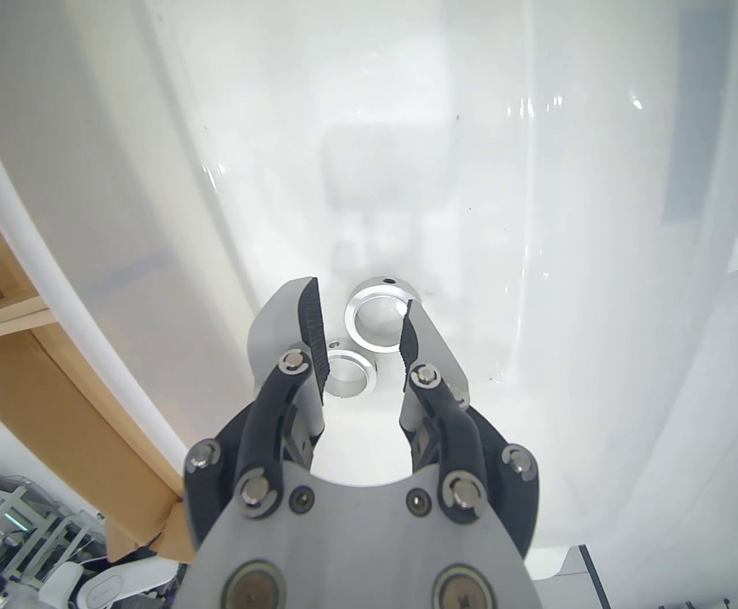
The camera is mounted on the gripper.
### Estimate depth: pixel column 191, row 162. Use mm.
153 mm

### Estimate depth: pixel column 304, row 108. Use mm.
135 mm

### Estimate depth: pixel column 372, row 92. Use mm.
128 mm

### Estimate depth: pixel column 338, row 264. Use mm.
172 mm

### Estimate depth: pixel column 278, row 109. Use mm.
136 mm

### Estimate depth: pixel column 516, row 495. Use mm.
63 mm

